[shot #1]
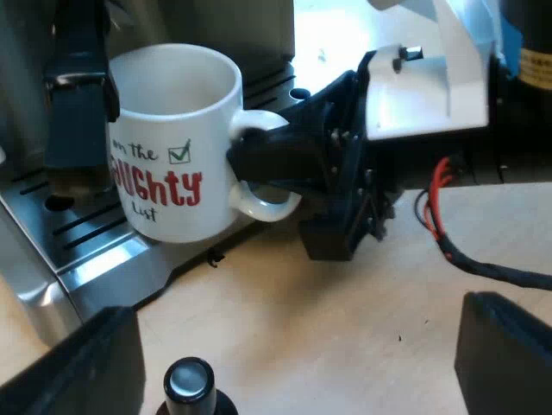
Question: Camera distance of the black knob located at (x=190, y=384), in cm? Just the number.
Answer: 25

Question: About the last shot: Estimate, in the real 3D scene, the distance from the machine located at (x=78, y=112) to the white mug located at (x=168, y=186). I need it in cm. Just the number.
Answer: 10

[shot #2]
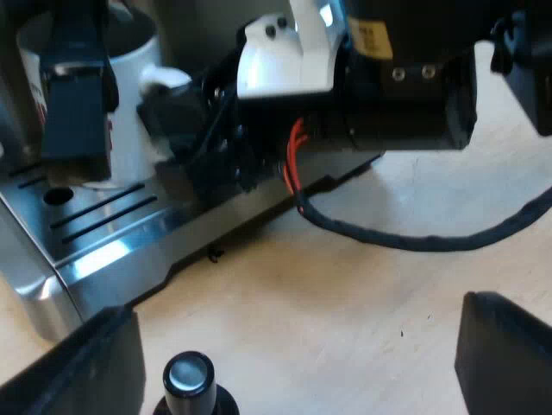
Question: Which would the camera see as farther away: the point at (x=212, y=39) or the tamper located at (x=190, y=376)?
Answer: point at (x=212, y=39)

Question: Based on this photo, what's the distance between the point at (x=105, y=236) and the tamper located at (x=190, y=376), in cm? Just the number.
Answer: 12

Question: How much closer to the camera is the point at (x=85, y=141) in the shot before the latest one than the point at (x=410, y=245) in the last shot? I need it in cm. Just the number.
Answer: 23

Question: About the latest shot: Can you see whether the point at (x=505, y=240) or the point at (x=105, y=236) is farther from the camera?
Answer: point at (x=505, y=240)

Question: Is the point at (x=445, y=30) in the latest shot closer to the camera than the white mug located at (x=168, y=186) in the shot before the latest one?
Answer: Yep.

